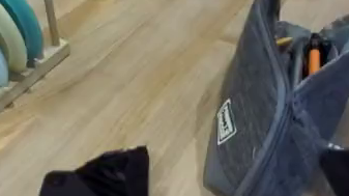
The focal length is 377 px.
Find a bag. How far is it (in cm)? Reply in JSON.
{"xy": [289, 115], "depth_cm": 25.9}
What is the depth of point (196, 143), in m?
0.35
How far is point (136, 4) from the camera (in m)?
0.50
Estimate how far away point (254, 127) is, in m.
0.27
